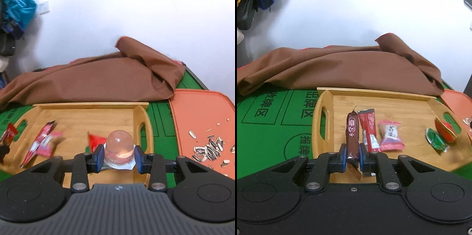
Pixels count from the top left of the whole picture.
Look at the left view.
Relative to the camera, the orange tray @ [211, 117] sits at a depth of 32.9 cm.
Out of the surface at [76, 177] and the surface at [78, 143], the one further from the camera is the surface at [78, 143].
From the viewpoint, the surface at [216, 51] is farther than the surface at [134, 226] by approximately 65.4 cm.
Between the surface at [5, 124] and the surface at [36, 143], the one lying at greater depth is the surface at [5, 124].
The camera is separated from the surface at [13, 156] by 25.9 cm.
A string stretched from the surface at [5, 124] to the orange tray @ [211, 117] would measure 69.9 cm.
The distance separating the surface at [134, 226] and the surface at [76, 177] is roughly 4.1 cm.
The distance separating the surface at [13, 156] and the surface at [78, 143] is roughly 18.8 cm.
